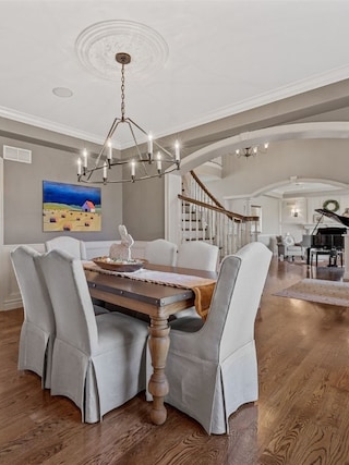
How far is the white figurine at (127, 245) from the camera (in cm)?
280.9
